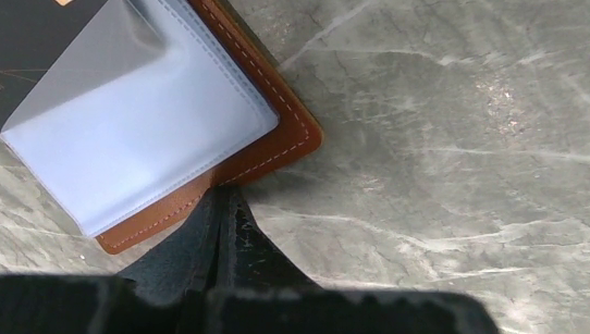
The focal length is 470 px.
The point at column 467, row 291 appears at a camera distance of 15.0 centimetres.
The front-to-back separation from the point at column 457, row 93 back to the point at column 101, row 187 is 3.4 centimetres.
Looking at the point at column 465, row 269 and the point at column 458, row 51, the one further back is the point at column 465, row 269.
